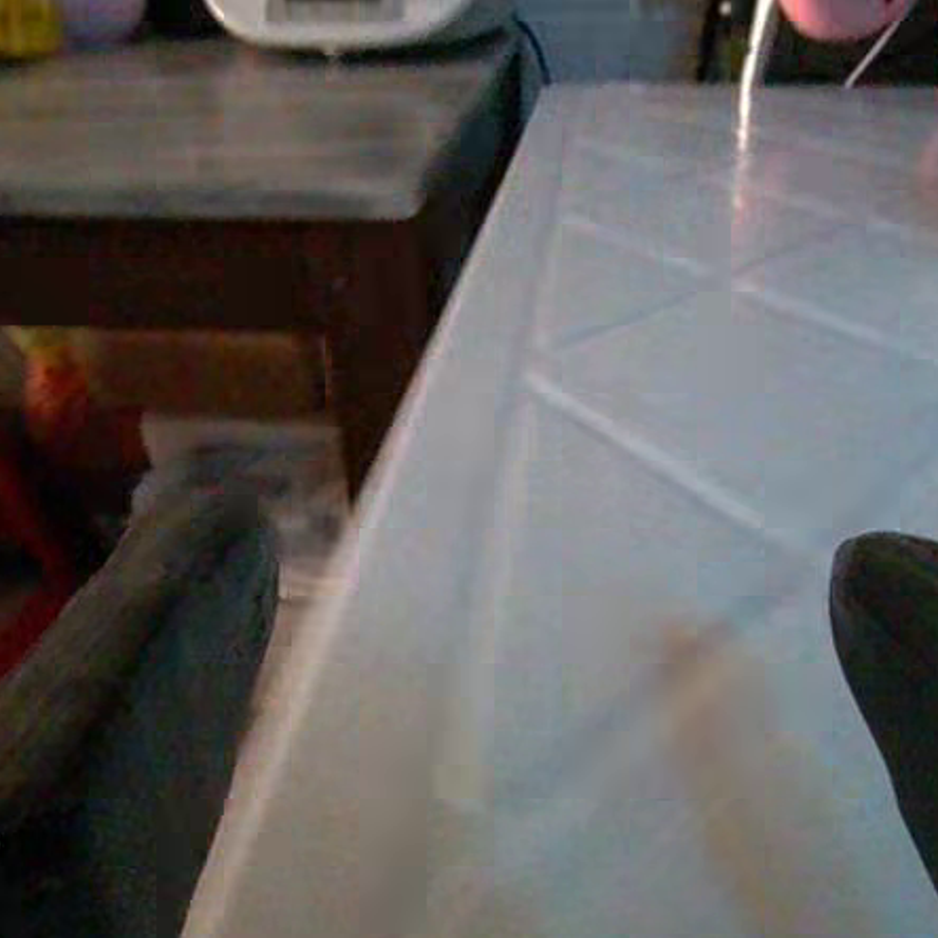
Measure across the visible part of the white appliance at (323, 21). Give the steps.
True span ≈ 25.3 cm
Edges: (222, 21), (505, 21)
Apparent span = 505 - 222 = 283 px
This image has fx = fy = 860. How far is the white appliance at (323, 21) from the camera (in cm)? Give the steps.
Distance = focal length × true span / apparent span = 860 × 25.3 / 283 = 76.9 cm
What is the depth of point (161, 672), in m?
0.068
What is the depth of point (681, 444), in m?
0.211
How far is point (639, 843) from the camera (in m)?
0.120
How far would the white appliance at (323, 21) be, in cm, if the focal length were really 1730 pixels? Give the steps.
Distance = focal length × true span / apparent span = 1730 × 25.3 / 283 = 154.7 cm
